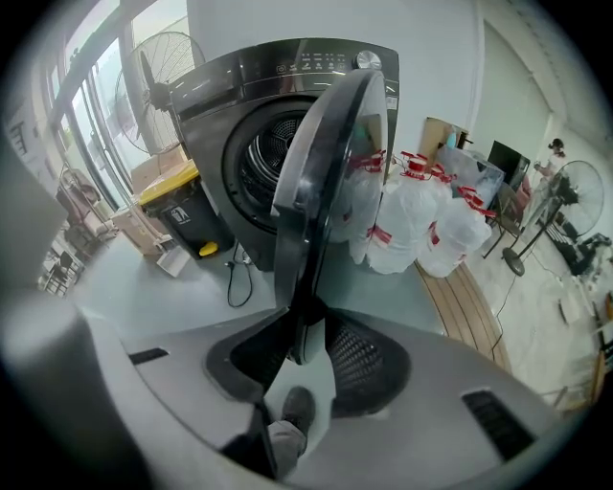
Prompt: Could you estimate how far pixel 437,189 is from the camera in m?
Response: 0.439 metres

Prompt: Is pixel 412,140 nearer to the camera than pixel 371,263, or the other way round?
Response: Pixel 371,263

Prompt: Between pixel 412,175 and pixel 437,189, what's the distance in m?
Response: 0.133 metres

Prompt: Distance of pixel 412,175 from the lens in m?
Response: 0.430 metres

